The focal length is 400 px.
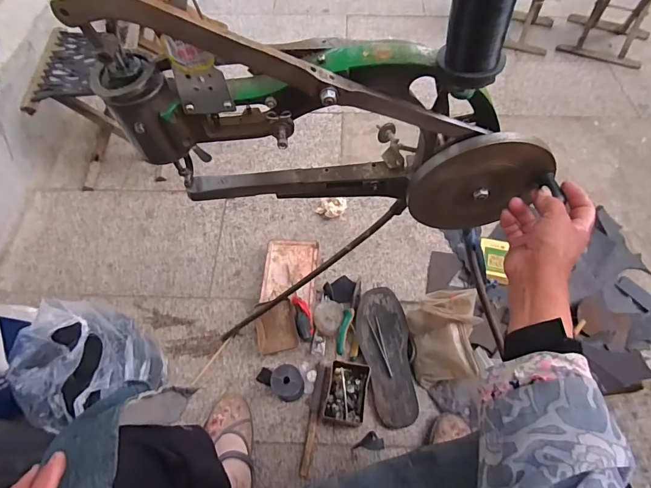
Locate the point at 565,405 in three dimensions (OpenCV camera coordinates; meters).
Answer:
(0.189, 0.127, 0.311)

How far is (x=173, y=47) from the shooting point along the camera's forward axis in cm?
33.9

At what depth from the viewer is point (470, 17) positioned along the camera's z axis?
1.028 ft

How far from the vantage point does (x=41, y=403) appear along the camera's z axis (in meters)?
0.78

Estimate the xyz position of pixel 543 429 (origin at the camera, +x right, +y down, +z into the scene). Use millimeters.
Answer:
(170, 145, 308)

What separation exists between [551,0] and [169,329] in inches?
72.31

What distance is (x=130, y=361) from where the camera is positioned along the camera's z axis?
822 millimetres

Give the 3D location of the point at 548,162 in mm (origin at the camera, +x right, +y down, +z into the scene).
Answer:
(254, -93, 452)

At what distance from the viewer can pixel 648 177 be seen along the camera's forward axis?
104.1 centimetres

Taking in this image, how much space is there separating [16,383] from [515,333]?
89.2 cm

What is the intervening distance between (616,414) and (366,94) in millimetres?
586

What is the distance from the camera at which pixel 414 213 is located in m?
0.52

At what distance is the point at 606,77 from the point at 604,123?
226 mm

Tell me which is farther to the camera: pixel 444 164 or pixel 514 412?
pixel 444 164

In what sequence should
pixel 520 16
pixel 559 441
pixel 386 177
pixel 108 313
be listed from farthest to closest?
pixel 520 16 → pixel 108 313 → pixel 386 177 → pixel 559 441

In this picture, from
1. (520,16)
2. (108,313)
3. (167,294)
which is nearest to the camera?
(108,313)

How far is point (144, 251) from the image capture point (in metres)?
1.05

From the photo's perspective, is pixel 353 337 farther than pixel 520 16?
No

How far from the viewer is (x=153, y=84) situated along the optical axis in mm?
361

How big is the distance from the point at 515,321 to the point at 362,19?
151.2 centimetres

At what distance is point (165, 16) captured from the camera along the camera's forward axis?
0.30 meters

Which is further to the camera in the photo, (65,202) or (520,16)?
(520,16)

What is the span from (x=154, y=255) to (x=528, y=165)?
0.91 meters
